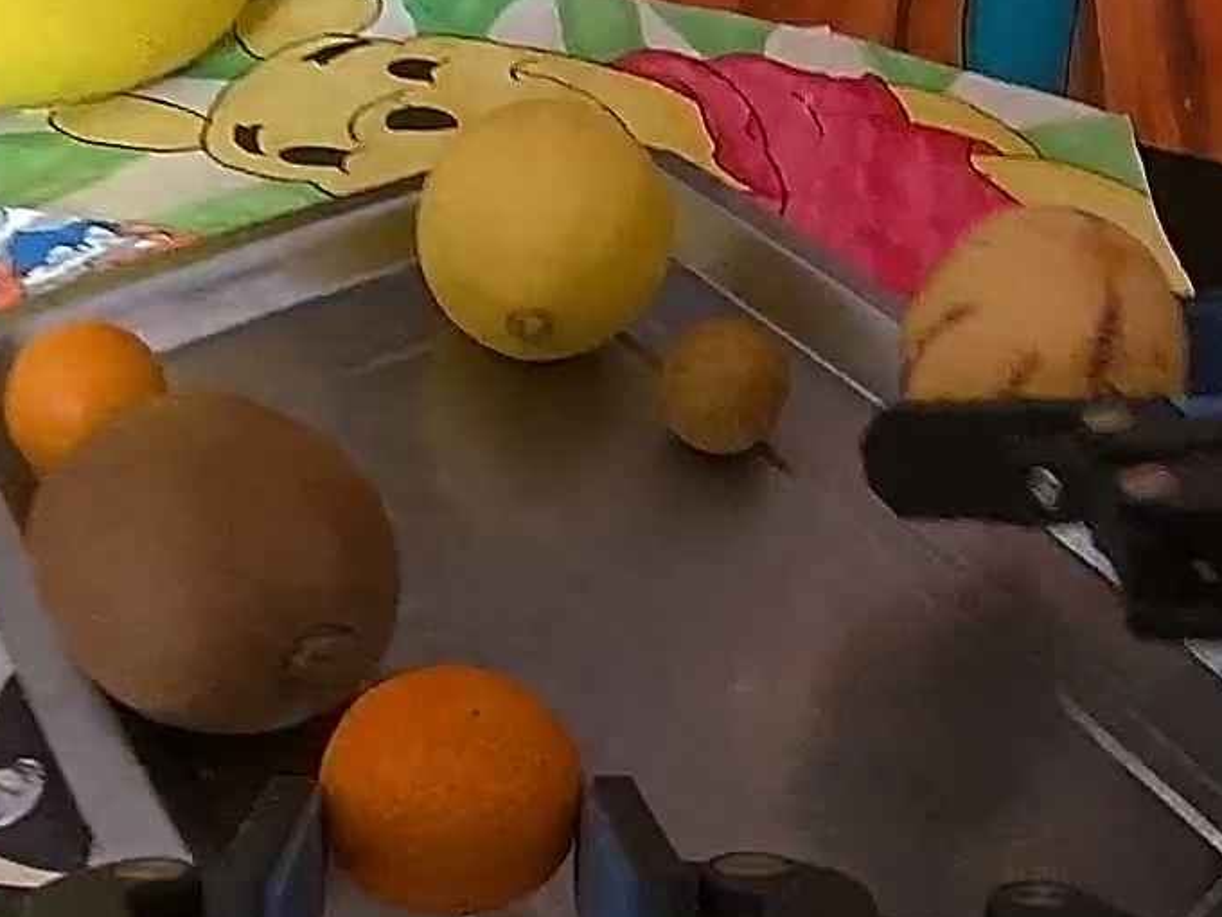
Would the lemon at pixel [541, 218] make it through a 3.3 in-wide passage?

yes

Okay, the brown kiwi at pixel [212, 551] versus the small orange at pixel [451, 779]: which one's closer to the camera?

the small orange

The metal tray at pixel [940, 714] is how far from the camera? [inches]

about 8.7 in

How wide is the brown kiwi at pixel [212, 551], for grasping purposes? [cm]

about 5.3 cm

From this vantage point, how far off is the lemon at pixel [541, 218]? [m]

about 0.271 m

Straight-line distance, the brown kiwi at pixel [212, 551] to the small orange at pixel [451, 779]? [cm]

about 5.9 cm

